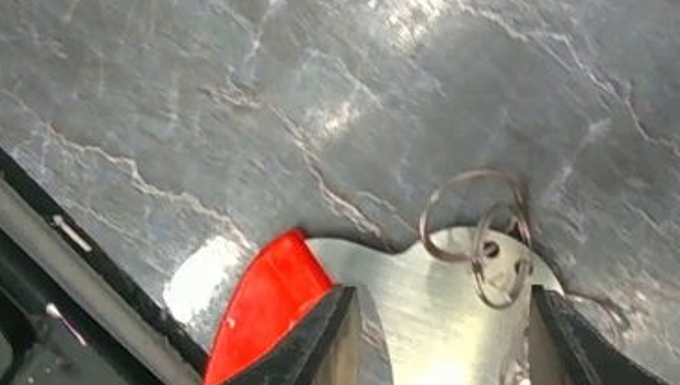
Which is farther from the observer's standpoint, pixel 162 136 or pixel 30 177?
pixel 30 177

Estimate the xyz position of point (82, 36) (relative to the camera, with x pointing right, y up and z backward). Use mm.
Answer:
(-63, 39, -212)

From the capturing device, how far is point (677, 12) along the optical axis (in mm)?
150

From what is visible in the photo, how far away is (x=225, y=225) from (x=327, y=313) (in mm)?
85

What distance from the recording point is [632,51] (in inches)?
6.13

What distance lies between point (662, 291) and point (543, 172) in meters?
0.037

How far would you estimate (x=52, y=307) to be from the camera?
0.243 metres

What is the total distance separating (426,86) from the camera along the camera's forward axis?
17.7 cm

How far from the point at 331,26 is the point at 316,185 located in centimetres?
3.8

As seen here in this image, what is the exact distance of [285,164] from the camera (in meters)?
0.198

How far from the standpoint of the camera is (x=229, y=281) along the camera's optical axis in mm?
216

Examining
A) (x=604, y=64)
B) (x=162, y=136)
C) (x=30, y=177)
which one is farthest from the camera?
(x=30, y=177)

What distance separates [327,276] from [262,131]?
39 mm

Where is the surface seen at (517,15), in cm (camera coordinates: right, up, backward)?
(3.7, 3.7, -16.4)

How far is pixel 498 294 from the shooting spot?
0.598 feet

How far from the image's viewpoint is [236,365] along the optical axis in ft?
0.705

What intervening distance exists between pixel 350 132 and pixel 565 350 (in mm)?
93

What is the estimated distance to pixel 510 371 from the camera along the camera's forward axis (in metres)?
0.187

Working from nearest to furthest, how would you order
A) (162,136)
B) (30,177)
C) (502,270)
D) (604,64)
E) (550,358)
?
(550,358)
(604,64)
(502,270)
(162,136)
(30,177)

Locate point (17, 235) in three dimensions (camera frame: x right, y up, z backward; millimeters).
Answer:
(-92, -13, -247)

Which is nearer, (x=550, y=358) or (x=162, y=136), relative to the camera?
(x=550, y=358)

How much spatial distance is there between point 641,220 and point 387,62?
0.066 metres

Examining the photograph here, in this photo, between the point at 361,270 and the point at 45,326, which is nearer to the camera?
the point at 361,270
